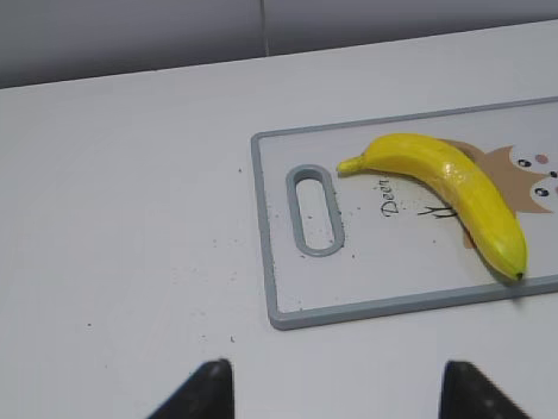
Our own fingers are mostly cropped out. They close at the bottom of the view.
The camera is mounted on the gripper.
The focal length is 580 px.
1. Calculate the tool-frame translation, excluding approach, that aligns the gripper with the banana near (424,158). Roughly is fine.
8 centimetres right; 4 centimetres down.
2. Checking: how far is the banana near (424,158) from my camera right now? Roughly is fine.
Around 50 centimetres.
